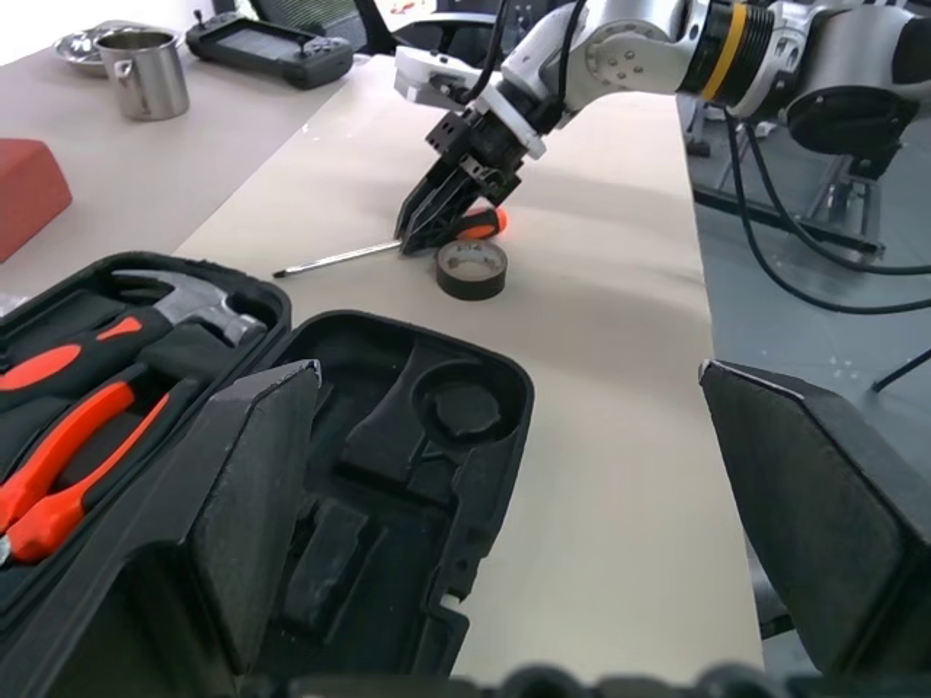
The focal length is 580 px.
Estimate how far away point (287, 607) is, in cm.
22.3
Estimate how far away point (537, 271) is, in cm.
42.6
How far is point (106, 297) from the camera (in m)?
0.350
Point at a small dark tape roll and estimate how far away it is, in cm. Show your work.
Location: (470, 265)
Edges: (437, 270), (505, 270)
Span in the image = 505 - 437 = 68 px
Actual span ≈ 4.7 cm
Distance = focal length · actual span / span in the image = 580 · 4.7 / 68 = 40.1 cm
